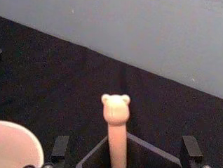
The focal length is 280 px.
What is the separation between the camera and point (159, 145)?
38.1cm

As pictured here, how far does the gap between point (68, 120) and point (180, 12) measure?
24.9 cm

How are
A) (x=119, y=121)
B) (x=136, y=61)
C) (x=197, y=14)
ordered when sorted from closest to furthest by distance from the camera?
(x=119, y=121), (x=197, y=14), (x=136, y=61)

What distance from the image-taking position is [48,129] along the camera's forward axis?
15.92 inches

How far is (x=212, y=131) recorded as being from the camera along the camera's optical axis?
401 mm

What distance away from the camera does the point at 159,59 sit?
0.52m

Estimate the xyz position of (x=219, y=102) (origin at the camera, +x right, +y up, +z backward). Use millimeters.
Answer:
(175, -30, -453)

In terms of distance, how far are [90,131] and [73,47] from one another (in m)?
0.26

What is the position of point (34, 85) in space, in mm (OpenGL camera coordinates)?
(-136, -3, -494)

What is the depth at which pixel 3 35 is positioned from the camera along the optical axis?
0.67 m

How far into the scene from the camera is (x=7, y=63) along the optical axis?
22.00 inches

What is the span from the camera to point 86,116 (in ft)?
1.40

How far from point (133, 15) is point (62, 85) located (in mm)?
182

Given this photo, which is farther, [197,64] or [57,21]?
[57,21]

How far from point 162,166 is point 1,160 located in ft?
0.66

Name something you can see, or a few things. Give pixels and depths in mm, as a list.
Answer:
- stirring spoon (115,135): 208 mm

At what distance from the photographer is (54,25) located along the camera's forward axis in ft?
2.15
